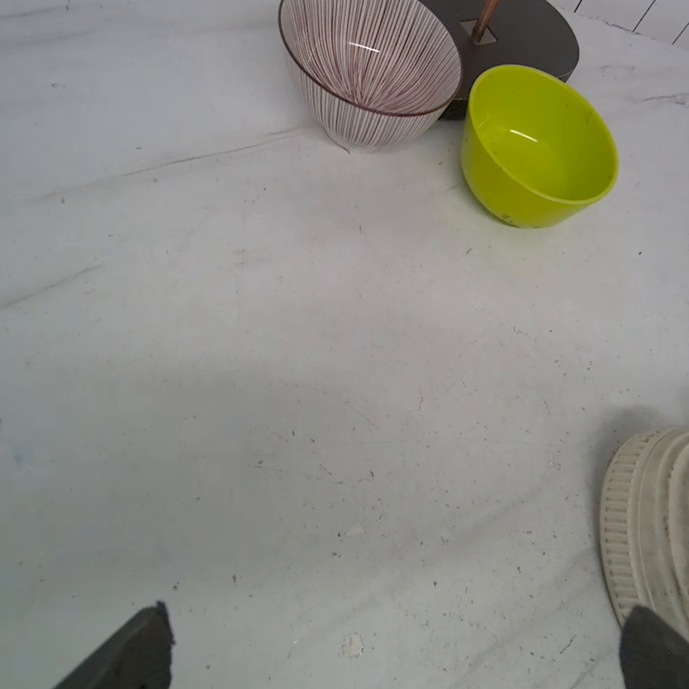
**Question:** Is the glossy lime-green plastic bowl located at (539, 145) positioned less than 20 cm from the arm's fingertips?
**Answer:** no

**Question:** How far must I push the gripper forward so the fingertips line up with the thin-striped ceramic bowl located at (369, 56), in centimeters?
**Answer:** around 31.3 cm

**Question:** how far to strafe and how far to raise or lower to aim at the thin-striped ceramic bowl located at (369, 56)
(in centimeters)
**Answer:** 0.7 cm left, 12.4 cm up

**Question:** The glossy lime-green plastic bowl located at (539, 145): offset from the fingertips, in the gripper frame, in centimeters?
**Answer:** 12.4 cm right, 7.1 cm up, 32.6 cm forward

